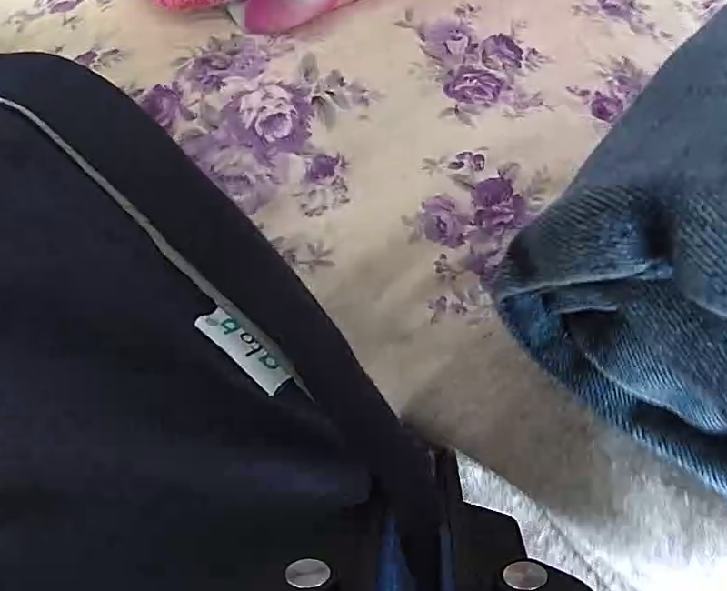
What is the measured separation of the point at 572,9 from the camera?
0.744 feet

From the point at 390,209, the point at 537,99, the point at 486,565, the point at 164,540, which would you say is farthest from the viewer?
the point at 537,99

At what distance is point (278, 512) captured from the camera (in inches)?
5.10

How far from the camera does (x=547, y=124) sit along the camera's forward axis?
19.7 centimetres

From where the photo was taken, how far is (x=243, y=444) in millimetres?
137

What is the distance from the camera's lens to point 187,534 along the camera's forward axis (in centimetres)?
12.6

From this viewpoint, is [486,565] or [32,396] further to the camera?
[32,396]

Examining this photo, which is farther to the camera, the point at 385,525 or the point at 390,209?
the point at 390,209

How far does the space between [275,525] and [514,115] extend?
161mm

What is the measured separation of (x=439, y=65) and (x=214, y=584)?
0.19 meters

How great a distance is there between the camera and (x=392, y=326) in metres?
0.17

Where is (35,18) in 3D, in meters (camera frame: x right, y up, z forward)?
(-0.146, 0.122, 0.193)

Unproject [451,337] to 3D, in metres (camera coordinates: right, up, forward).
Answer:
(0.026, -0.012, 0.162)

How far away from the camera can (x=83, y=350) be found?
14.4cm

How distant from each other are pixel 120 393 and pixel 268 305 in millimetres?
51

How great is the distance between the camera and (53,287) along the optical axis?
0.15 m

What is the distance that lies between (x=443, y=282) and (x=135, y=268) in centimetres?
9.3

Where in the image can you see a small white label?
(250, 354)
